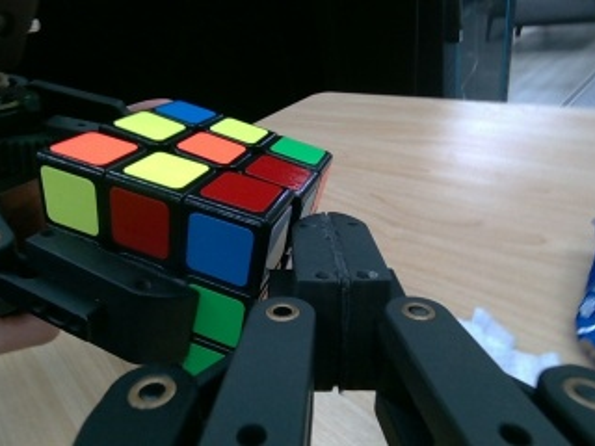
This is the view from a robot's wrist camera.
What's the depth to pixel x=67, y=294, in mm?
Roughly 87 mm
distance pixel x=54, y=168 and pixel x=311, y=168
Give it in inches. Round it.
Roughly 3 in
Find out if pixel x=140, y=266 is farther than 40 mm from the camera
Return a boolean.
True
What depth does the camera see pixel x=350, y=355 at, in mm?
Roughly 79 mm
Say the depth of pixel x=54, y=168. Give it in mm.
Roughly 92 mm
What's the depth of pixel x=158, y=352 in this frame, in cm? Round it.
Roughly 9 cm
